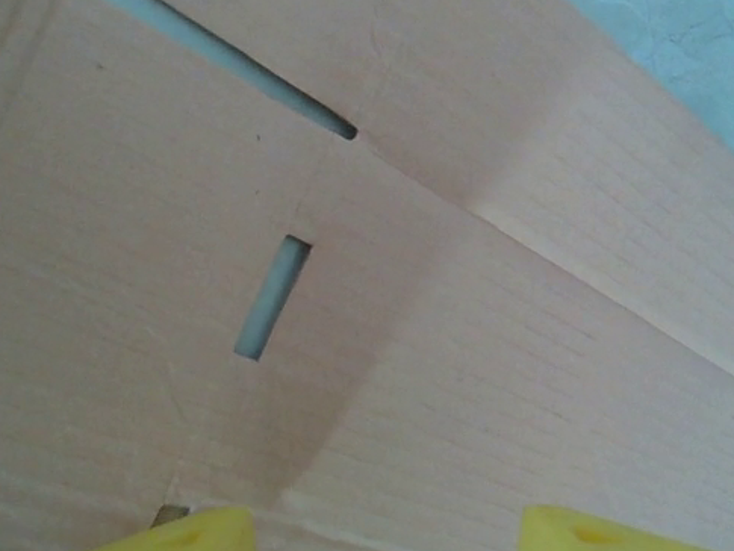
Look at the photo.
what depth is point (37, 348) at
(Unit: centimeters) It's about 8.3 cm away.
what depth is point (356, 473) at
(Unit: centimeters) It's about 10.5 cm away.
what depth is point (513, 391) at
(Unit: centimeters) It's about 11.8 cm away.
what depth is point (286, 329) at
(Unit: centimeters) It's about 9.8 cm away.
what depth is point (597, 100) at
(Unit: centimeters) It's about 12.0 cm away.
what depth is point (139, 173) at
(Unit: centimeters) It's about 8.7 cm away.
